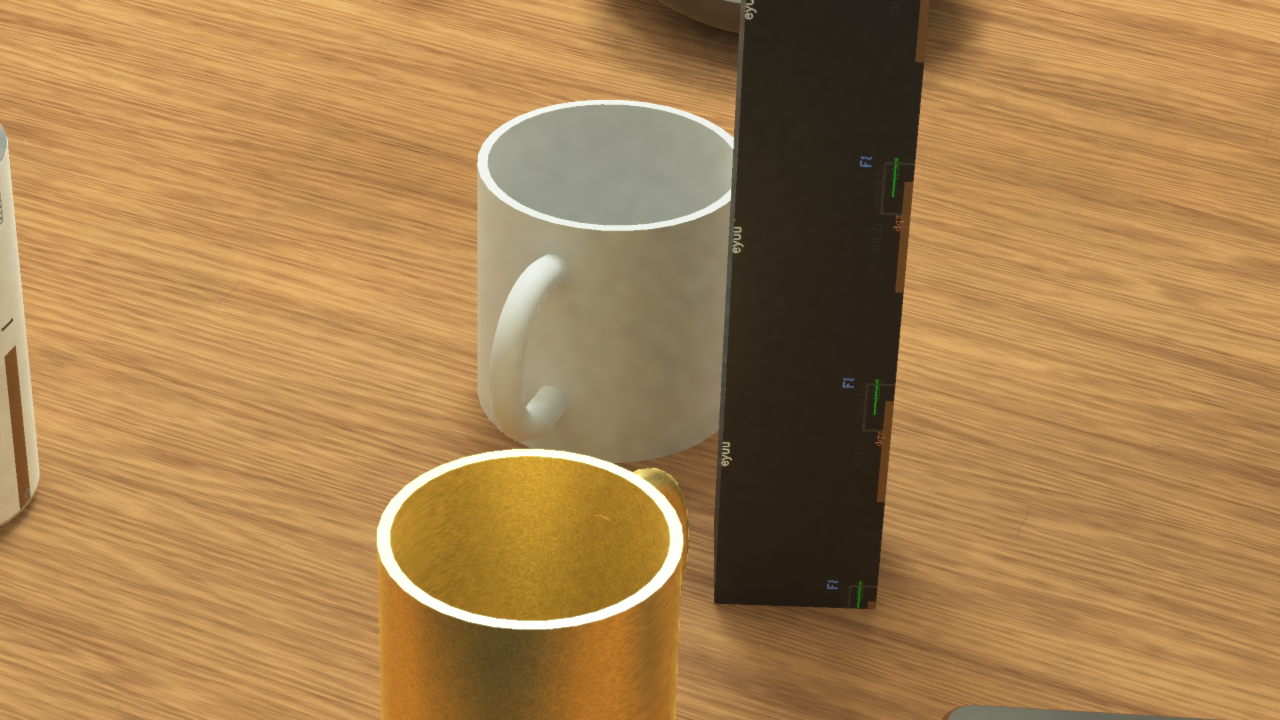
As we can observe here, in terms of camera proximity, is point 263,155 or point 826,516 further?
point 263,155

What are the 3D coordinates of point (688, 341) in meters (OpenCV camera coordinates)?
(0.015, -0.006, 0.903)

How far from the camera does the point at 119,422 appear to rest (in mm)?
929

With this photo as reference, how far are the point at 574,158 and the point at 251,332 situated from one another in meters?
0.123

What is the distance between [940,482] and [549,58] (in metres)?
0.308

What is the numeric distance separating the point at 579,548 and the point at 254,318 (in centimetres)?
25.4

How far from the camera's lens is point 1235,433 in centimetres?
94.1

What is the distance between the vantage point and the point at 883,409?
82.0 centimetres

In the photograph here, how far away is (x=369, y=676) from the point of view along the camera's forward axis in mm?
826

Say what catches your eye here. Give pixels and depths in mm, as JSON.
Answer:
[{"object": "mug", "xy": [603, 290], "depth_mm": 884}]

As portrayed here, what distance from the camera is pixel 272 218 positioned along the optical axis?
1038 millimetres

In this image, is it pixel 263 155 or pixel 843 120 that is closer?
pixel 843 120

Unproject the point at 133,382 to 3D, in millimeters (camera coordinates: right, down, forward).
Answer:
(-161, 7, 948)

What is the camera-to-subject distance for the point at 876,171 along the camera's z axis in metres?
0.780

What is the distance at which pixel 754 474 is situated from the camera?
0.833 meters

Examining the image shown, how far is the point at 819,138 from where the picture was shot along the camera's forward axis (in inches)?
30.53

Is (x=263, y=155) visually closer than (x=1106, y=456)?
No

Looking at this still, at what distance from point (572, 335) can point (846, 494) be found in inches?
4.23
